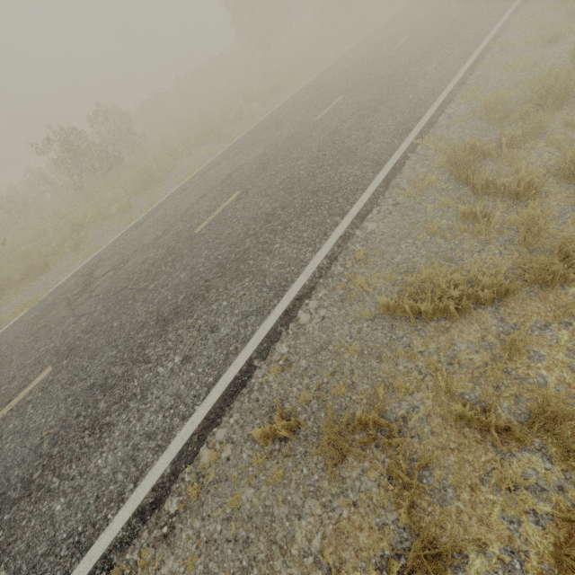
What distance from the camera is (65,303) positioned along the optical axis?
729 centimetres

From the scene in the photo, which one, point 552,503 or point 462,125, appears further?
point 462,125

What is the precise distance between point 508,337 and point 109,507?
5111 mm

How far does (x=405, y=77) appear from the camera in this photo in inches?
372

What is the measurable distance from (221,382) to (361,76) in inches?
480

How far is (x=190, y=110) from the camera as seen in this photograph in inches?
762

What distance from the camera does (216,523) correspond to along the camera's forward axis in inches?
126

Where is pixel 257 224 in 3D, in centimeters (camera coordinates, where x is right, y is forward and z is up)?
(-69, 657, 145)

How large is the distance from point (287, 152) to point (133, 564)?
9.13 m

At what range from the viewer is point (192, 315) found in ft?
17.3

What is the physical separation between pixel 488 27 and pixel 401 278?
1181 cm

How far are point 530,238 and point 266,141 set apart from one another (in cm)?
844

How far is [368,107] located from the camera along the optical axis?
8820mm

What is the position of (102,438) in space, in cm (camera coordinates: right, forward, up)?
(-269, 419, -220)

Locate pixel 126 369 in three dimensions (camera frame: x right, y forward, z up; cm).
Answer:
(-276, 492, -141)

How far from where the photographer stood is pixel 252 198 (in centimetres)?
745

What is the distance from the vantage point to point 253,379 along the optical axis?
4.21 metres

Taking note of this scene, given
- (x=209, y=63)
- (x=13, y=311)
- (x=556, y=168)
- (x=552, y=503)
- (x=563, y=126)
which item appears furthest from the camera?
(x=209, y=63)

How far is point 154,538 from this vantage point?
329cm

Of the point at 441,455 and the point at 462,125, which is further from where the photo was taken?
the point at 462,125

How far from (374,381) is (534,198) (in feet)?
13.1

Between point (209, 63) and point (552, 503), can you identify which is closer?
point (552, 503)

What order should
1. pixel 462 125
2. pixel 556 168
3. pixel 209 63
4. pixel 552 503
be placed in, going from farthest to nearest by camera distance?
pixel 209 63 > pixel 462 125 > pixel 556 168 > pixel 552 503
